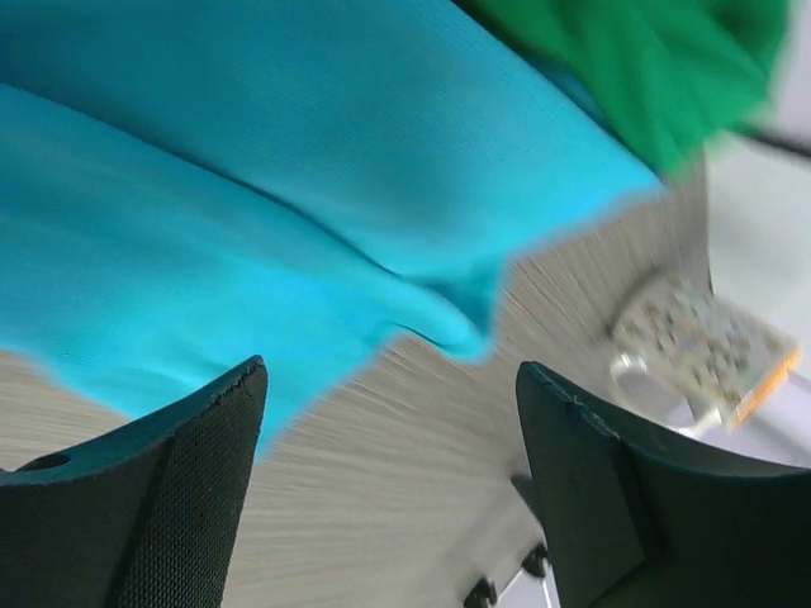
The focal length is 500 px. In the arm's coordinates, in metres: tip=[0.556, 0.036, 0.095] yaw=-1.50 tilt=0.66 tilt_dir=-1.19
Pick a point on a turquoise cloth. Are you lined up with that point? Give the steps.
Turquoise cloth: pixel (156, 252)
Going straight down, the gripper lands at: (304, 276)
Gap right in the picture ≈ -0.044 m
Gap up in the picture ≈ 0.026 m
Picture right, in the arm's axes = (cos(yaw), sin(yaw)) = (cos(-1.50), sin(-1.50)) = (0.071, -0.997)
Picture up, in the arm's axes = (-sin(yaw), cos(yaw)) = (0.997, 0.071)
Move = gap right × picture right + gap up × picture up = -0.044 × (0.071, -0.997) + 0.026 × (0.997, 0.071) = (0.023, 0.046) m
Target = tip + move = (0.556, 0.036) + (0.023, 0.046) = (0.579, 0.082) m
Distance to move = √(0.023² + 0.046²) = 0.051 m
Lined up (within 0.02 m)? 0.051 ≥ 0.02, so no
